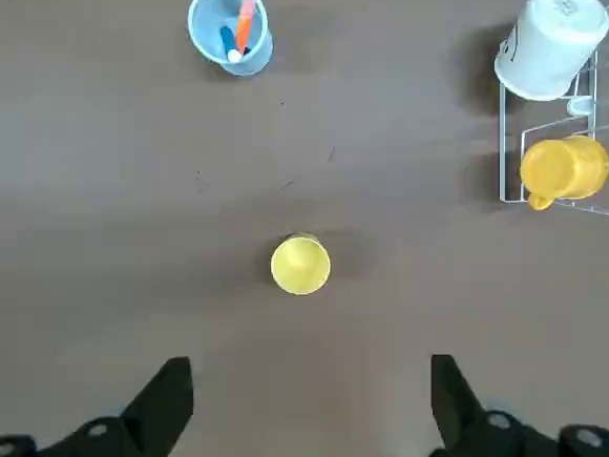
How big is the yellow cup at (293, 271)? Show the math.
True span ≈ 7.9 cm
Opposite edges: (279, 287), (321, 244)
Span in the image = √((321 - 279)² + (287 - 244)²) = 60 px
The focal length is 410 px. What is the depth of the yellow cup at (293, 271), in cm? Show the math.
Distance from the camera = focal length · true span / span in the image = 410 · 7.9 / 60 = 54.0 cm
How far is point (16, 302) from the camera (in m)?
0.612
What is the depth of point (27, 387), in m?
0.635
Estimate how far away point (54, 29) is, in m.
0.548
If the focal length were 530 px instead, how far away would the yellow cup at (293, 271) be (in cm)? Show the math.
Distance from the camera = focal length · true span / span in the image = 530 · 7.9 / 60 = 69.8 cm
